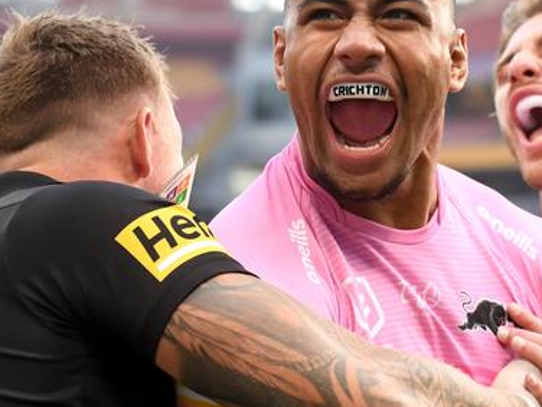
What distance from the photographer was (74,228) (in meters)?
2.26

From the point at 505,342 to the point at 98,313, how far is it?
2.99ft

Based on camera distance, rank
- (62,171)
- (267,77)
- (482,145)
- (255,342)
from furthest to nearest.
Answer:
(267,77), (482,145), (62,171), (255,342)

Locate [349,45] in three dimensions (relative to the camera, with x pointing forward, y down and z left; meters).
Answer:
(2.57, -0.34, -0.17)

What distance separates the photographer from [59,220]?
7.46 ft

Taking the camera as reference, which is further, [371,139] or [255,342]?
[371,139]

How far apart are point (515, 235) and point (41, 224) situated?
1174 mm

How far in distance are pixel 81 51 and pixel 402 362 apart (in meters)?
1.02

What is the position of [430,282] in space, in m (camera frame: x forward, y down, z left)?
(2.66, 0.17, -0.35)

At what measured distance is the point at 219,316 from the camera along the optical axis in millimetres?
2167

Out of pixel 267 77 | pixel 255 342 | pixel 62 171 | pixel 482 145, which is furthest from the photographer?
pixel 267 77

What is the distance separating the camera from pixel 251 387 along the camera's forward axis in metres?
2.18

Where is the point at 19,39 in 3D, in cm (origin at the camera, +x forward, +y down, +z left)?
(278, -37, 57)

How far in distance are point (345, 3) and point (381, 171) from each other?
0.38 m

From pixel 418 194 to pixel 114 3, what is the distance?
38.2m

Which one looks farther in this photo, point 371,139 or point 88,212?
point 371,139

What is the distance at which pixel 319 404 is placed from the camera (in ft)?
7.17

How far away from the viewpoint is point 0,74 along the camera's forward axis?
8.92ft

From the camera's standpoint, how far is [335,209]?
2729 mm

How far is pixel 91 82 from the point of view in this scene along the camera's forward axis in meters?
2.69

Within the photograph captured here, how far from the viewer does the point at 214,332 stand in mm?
2164

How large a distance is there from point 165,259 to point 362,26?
0.73m

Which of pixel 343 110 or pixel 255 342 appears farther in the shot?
pixel 343 110
